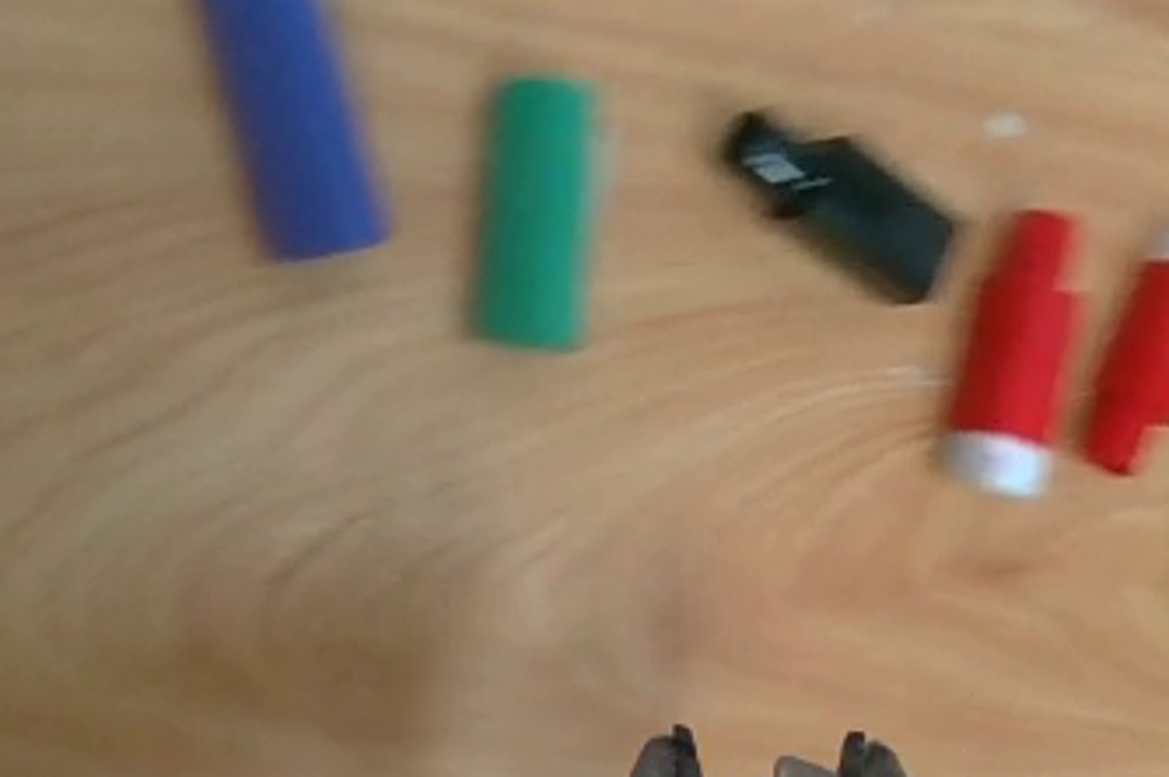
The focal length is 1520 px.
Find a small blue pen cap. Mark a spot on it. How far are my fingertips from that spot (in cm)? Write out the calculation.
Where the fingertips would meet: pixel (780, 776), depth ≈ 14.9 cm
Small blue pen cap: pixel (299, 127), depth ≈ 15.5 cm
Forward = object depth - fingertip depth = 15.5 - 14.9 = 0.6 cm
Right of the fingertips ≈ -5.0 cm
Down from the fingertips ≈ -6.6 cm
Total distance = sqrt(forward^2 + right^2 + down^2) = sqrt(0.6^2 + (-5.0)^2 + (-6.6)^2) = 8.3 cm
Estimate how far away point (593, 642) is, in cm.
19.3
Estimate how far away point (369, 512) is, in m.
0.17
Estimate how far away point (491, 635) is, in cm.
18.5
